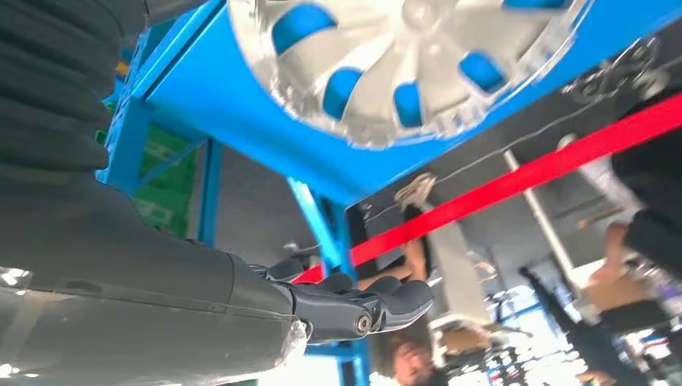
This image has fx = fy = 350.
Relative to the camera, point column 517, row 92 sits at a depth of 42.4 centimetres.
